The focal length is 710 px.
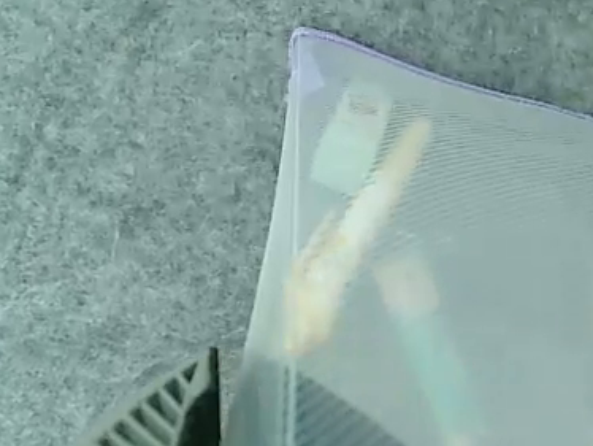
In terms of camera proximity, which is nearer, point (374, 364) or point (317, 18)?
point (374, 364)

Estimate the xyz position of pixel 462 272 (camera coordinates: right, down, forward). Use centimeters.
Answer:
(5.5, 1.6, 23.9)

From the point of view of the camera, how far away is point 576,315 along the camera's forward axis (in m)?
0.24

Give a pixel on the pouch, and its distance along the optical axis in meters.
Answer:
(485,289), 0.239 meters

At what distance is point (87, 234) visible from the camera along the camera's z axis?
0.24 metres

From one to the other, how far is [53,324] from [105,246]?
32 mm

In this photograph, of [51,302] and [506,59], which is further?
[506,59]

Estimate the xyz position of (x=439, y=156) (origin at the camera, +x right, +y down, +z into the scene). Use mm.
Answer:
(48, -22, 242)

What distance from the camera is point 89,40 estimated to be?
23.8 cm

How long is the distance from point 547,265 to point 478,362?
0.04 m

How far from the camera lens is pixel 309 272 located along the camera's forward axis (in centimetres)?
23.3

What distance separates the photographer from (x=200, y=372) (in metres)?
0.13

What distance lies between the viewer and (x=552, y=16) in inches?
10.43

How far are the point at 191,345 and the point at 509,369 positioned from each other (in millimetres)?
108

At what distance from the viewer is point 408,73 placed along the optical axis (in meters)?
0.25

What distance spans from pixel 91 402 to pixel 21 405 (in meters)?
0.02

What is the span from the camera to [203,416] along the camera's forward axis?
11.8cm
